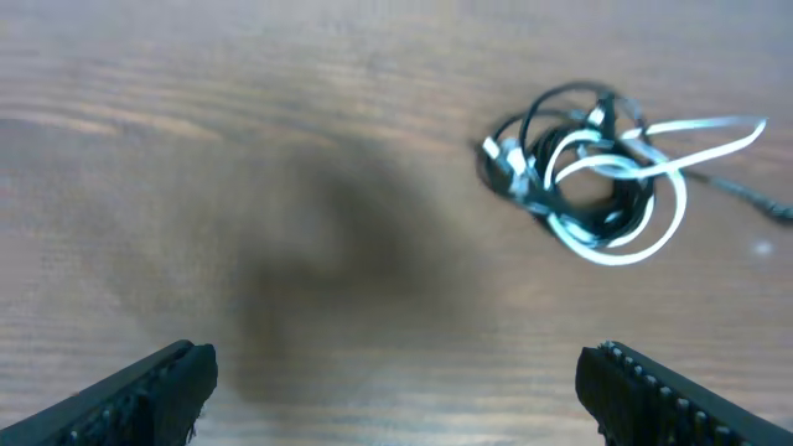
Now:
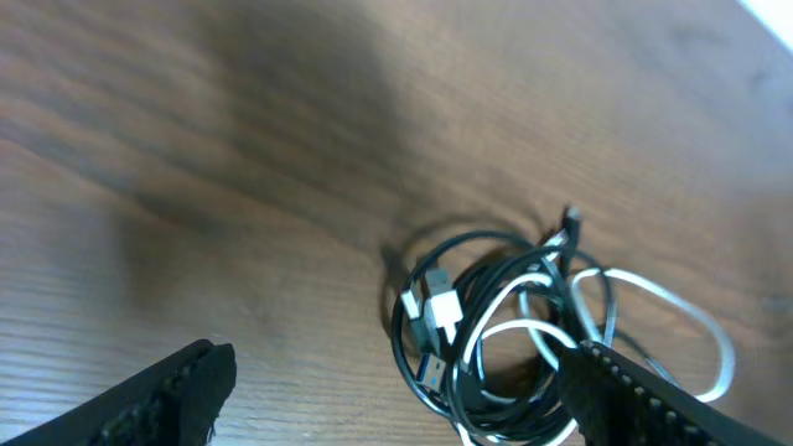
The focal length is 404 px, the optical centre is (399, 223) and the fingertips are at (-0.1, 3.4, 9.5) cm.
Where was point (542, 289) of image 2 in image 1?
[592, 138]
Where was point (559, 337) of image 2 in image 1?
[622, 163]
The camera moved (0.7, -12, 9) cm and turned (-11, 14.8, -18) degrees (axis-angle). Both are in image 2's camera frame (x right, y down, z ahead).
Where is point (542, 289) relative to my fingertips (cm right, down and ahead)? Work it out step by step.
Same point in image 1: (592, 138)
Lens distortion: small
With the camera's turn undone = (592, 138) rotated by (11, -14.8, 18) degrees = (510, 112)
Parallax in y = 112 - 289 = -177 px
Pixels from centre = 112 - 223 = -111 px
Depth = (focal length × move down - pixels from centre × move ahead) / parallax = (404 × (-12) - (-111) × 9) / (-177) = (-4848 - (-999)) / (-177) = -3849 / (-177) = 21.7 cm
Right of the camera = (x - centre x) × depth / focal length = (542 - 399) × 21.7 / 404 = 7.7 cm
Down from the camera = (y - centre y) × depth / focal length = (289 - 223) × 21.7 / 404 = 3.5 cm
From the fingertips = (right, down, depth) - fingertips = (7.7, 3.5, 21.7) - (-0.1, 3.4, 9.5) = (7.8, 0.1, 12.2) cm
Would closing now pinch that exact spot? no
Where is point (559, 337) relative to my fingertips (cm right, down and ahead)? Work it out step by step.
Same point in image 1: (622, 163)
Lens distortion: small
With the camera's turn undone = (622, 163) rotated by (11, -14.8, 18) degrees = (524, 145)
Parallax in y = 145 - 337 = -192 px
Pixels from centre = 145 - 223 = -78 px
Depth = (focal length × move down - pixels from centre × move ahead) / parallax = (404 × (-12) - (-78) × 9) / (-192) = (-4848 - (-702)) / (-192) = -4146 / (-192) = 21.6 cm
Right of the camera = (x - centre x) × depth / focal length = (559 - 399) × 21.6 / 404 = 8.6 cm
Down from the camera = (y - centre y) × depth / focal length = (337 - 223) × 21.6 / 404 = 6.1 cm
From the fingertips = (right, down, depth) - fingertips = (8.6, 6.1, 21.6) - (-0.1, 3.4, 9.5) = (8.7, 2.7, 12.1) cm
Would closing now pinch that exact spot? no
